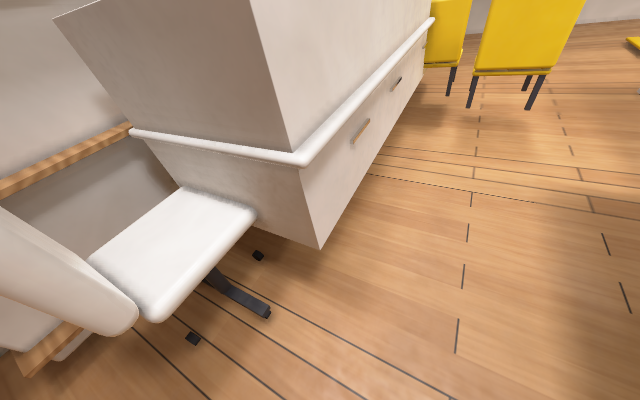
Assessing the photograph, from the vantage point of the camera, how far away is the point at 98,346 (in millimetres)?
1039

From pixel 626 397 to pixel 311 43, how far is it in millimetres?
1322

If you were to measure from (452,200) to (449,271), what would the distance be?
47.7cm

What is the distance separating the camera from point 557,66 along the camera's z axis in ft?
8.013

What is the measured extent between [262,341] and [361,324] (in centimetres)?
41.7

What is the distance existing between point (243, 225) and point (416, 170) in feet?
4.138

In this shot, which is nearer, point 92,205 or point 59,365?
point 92,205

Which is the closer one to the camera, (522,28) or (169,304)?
(169,304)

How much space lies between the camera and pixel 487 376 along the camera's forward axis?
75.3cm

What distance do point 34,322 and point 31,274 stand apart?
2.785 ft

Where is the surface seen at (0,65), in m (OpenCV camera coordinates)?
(-0.957, -0.403, 0.678)

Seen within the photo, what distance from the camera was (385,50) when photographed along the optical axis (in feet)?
3.037

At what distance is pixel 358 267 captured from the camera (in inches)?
43.85

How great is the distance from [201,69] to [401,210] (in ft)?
3.847

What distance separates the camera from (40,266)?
0.383 m

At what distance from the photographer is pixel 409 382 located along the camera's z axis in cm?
77.4

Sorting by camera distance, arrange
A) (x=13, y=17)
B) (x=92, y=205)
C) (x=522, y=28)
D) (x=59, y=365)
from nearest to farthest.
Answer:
1. (x=13, y=17)
2. (x=92, y=205)
3. (x=59, y=365)
4. (x=522, y=28)

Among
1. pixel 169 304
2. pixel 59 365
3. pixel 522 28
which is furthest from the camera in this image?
pixel 522 28

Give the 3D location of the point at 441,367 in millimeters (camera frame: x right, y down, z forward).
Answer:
(423, 583, 788)

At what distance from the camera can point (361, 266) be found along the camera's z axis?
1.115 meters

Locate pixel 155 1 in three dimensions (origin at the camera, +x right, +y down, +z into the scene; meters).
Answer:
(-0.308, -0.372, 0.424)

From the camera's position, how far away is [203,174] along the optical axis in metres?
0.825

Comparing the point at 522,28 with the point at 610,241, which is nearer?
the point at 610,241
